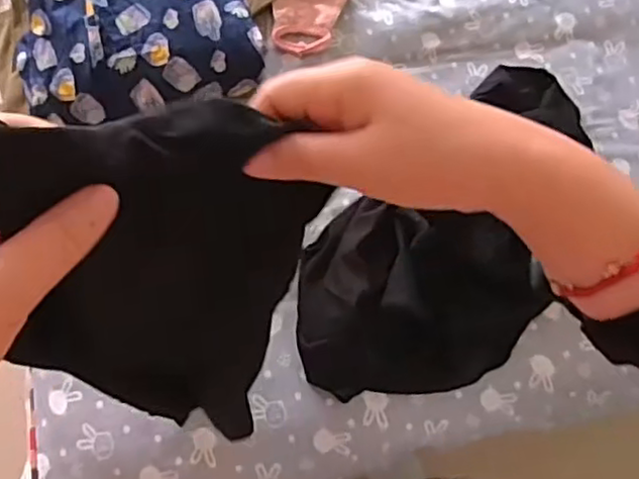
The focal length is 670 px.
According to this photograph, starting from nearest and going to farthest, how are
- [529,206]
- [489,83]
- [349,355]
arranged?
1. [529,206]
2. [349,355]
3. [489,83]

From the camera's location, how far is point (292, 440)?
80.9 centimetres

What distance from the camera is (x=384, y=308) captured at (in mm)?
816

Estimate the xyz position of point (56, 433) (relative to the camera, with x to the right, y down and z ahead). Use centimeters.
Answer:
(-31.2, 22.4, 79.5)

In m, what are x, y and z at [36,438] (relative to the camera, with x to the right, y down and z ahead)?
(-0.339, 0.234, 0.807)

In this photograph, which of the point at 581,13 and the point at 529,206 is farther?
the point at 581,13

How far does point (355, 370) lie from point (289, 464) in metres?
0.137

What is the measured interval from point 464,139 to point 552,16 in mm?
805

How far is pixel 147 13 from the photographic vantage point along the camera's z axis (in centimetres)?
80.2

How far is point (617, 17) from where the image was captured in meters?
0.996

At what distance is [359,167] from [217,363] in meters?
0.300

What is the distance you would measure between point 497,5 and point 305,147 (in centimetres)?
78.7

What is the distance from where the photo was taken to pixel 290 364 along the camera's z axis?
819 millimetres

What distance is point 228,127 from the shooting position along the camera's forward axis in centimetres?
28.7

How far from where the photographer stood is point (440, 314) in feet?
2.673

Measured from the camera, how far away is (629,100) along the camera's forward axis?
964 millimetres

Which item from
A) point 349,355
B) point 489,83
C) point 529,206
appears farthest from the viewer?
point 489,83

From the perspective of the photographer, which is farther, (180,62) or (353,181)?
(180,62)

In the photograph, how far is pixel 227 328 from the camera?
0.530m

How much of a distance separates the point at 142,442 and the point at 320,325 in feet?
0.800

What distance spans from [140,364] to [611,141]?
74.0 centimetres

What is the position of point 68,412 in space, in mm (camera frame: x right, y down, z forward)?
(-298, 201, 795)
